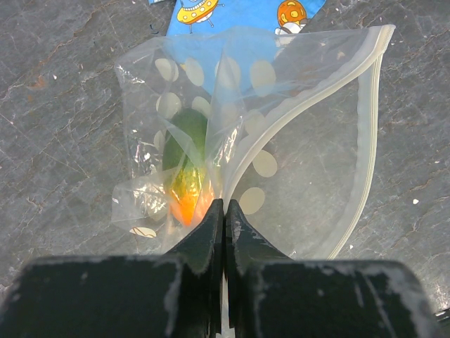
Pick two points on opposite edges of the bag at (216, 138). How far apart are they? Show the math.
Actual span ≈ 29.9 cm
Endpoints: (125, 136), (376, 142)
Span in pixels = sqrt((376 - 125)^2 + (142 - 136)^2) = 251 px
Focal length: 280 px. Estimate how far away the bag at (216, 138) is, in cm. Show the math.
Distance = focal length * actual span / span in pixels = 280 * 29.9 / 251 = 33.4 cm
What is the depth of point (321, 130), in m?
0.327
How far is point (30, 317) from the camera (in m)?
0.030
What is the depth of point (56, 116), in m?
0.313
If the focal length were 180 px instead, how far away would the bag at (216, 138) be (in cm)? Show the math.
Distance = focal length * actual span / span in pixels = 180 * 29.9 / 251 = 21.4 cm
